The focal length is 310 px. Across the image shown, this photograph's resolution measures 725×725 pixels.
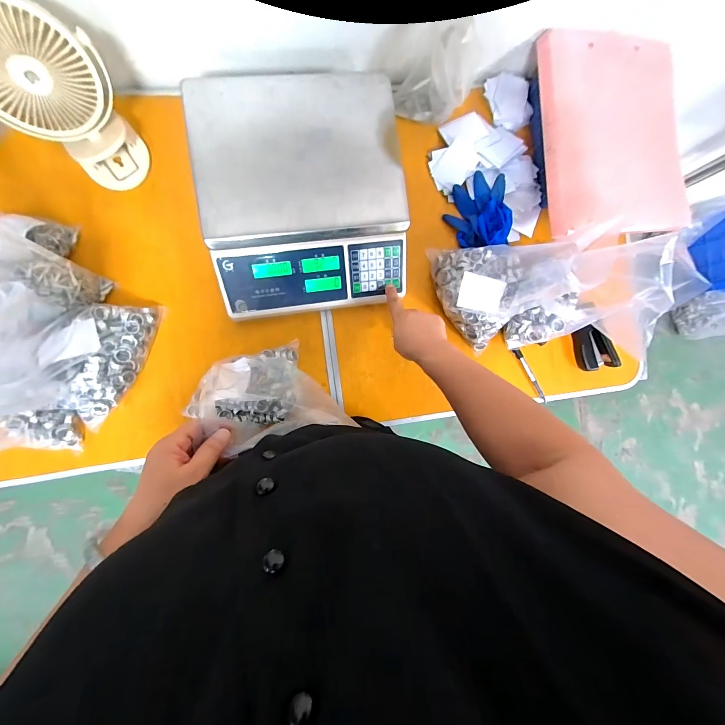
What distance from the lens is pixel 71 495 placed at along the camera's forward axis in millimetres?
1115

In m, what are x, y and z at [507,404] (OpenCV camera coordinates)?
(0.153, 0.044, 0.330)

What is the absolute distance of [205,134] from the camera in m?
0.414

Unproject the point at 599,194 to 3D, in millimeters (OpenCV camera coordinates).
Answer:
(380, -269, 503)

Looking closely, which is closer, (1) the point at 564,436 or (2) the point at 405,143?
(1) the point at 564,436

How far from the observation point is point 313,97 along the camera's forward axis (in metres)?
0.425

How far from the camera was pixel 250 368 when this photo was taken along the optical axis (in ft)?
1.584

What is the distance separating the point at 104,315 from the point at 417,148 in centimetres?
58.0

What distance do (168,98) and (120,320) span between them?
0.359 meters

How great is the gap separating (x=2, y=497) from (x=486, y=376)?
156.4cm

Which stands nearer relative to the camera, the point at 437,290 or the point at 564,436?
the point at 564,436

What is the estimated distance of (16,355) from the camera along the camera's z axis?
0.354 m

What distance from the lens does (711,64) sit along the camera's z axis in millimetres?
732

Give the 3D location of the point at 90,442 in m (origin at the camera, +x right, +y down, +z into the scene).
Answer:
(-0.421, 0.124, 0.487)

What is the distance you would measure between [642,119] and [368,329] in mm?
524

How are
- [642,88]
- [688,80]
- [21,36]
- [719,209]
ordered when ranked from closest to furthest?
[21,36] → [642,88] → [688,80] → [719,209]

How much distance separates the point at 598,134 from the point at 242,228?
1.808 feet

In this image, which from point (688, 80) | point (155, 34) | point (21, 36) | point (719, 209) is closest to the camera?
point (21, 36)

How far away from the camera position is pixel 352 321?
549 millimetres

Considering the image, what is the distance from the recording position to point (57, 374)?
16.14 inches

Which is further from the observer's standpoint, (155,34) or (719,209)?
(719,209)

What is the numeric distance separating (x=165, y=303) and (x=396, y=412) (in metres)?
0.425

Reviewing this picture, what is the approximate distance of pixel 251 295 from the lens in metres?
0.484
